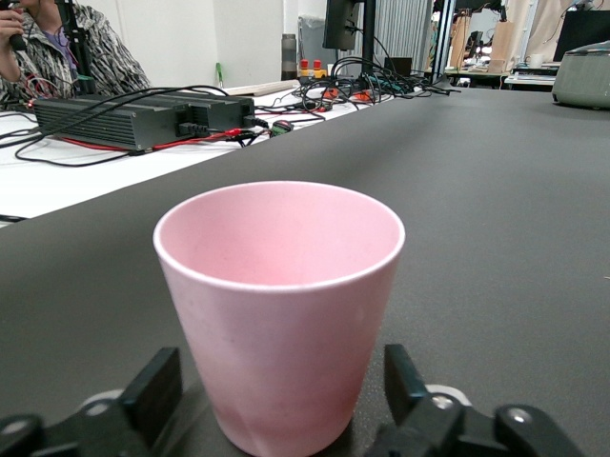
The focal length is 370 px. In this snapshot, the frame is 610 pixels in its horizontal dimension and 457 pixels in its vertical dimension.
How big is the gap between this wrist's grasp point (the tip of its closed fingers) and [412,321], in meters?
0.076

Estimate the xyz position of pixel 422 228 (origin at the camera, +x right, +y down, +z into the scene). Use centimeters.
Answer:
(9.4, -0.4, 30.3)

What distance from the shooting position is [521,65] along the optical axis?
271.7 cm

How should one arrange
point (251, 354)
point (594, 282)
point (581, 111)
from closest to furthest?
point (251, 354) → point (594, 282) → point (581, 111)

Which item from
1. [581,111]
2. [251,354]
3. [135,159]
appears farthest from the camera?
[581,111]

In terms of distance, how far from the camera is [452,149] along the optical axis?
0.556 meters

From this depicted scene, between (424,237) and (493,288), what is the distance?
7.2 cm

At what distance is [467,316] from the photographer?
0.202 m

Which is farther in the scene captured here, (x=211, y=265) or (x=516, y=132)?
(x=516, y=132)

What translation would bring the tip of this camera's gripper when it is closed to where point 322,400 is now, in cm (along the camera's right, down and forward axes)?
(1.5, -1.2, -5.3)

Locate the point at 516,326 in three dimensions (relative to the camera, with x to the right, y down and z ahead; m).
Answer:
(0.111, 0.050, 0.195)

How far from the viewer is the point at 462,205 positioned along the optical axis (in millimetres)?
351

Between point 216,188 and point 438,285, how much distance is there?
0.250 m

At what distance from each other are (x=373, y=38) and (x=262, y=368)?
1.442 metres

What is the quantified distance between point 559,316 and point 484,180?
0.252 metres

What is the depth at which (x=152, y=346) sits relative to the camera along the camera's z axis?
179mm

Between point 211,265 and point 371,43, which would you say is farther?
point 371,43

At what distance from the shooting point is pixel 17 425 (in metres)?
0.098

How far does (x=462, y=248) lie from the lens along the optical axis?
273 millimetres

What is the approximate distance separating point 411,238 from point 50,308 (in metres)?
0.242

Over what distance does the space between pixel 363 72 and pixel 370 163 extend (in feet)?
3.162

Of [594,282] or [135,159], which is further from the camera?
[135,159]

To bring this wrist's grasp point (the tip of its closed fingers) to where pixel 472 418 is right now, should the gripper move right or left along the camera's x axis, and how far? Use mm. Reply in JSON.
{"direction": "right", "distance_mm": 57}

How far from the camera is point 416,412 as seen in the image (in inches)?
4.05

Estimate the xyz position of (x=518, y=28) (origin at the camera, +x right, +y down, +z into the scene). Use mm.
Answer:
(1536, -1497, 2677)

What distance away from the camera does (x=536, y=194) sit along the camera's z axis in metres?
0.382

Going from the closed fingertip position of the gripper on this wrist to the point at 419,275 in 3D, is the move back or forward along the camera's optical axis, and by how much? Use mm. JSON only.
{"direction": "forward", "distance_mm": 74}
